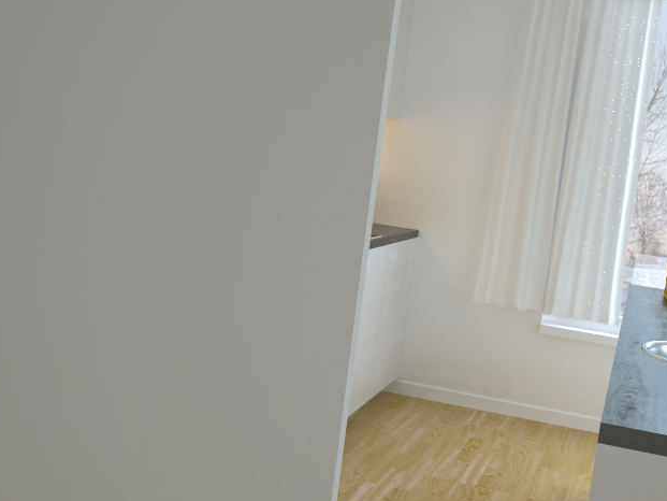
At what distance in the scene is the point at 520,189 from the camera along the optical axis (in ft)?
16.7

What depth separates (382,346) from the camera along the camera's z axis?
498 centimetres

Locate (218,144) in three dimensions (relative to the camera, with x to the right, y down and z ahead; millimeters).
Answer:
(-115, -107, 971)

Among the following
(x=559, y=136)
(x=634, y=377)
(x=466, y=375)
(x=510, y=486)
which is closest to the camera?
(x=634, y=377)

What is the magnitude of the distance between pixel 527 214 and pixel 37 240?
4.22m

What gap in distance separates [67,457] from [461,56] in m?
4.45

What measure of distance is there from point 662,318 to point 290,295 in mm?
2454

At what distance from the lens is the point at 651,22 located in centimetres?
482

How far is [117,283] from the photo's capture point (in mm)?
1021

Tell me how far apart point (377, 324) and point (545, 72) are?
1.61 metres

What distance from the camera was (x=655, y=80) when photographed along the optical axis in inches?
195

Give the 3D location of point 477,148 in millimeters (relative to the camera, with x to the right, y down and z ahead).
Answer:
(796, -561, 5207)

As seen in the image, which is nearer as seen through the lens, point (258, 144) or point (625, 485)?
point (258, 144)

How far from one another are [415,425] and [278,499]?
3975 millimetres

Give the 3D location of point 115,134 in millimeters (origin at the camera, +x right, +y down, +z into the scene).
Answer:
(-225, -120, 1008)

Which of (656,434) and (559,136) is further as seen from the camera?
(559,136)

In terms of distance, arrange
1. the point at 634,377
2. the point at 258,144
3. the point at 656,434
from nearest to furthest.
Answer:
the point at 258,144 → the point at 656,434 → the point at 634,377

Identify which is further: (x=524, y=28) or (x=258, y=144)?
(x=524, y=28)

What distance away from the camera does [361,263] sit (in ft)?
3.06

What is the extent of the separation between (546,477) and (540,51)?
223 centimetres

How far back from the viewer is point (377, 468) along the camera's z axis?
13.7 ft

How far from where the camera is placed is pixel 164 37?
98cm

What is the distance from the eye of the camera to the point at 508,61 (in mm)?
5116
